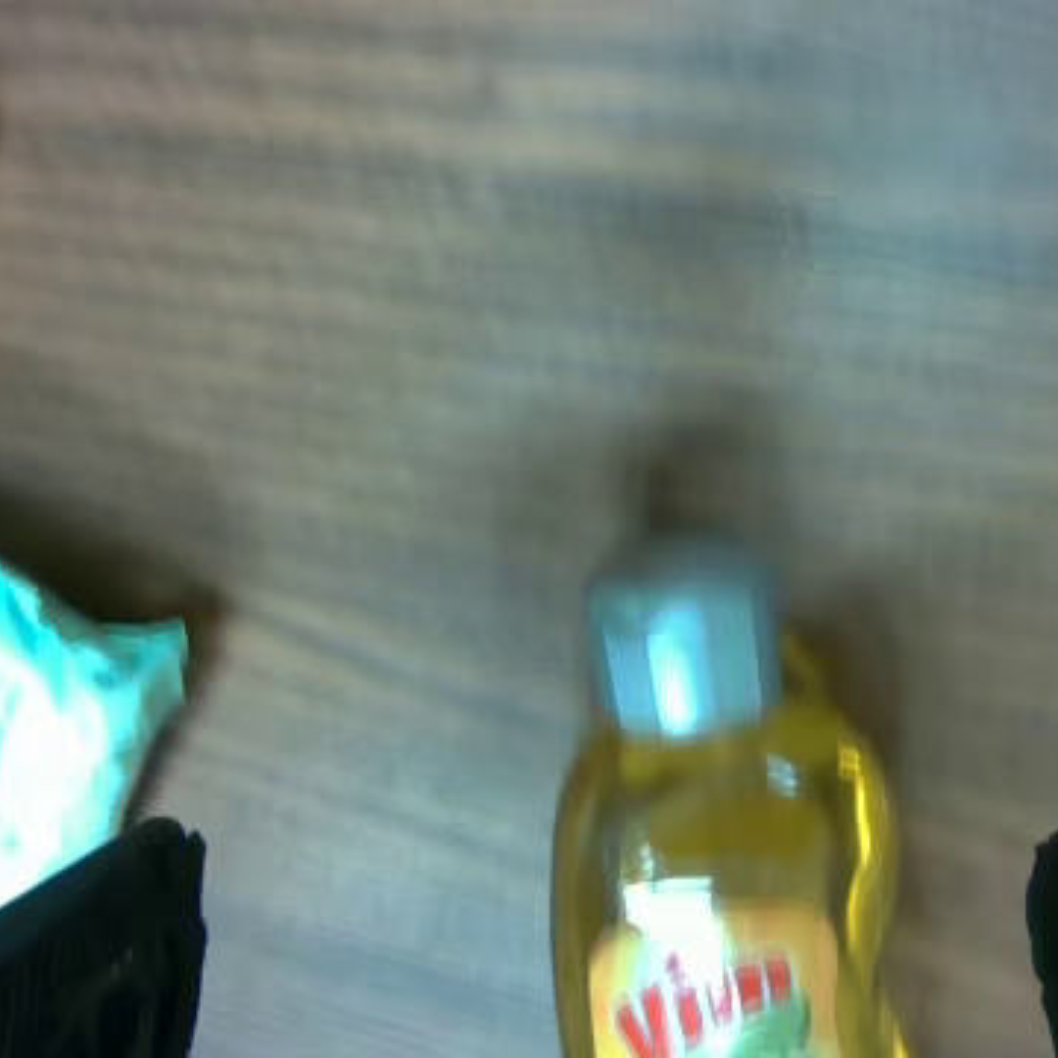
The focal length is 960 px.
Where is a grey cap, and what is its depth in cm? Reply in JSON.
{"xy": [686, 645], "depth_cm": 14.3}
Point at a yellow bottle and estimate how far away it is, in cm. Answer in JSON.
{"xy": [724, 856], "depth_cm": 14.4}
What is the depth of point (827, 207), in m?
0.163
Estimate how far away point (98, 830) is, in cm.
17.5
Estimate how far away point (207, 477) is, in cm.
18.2
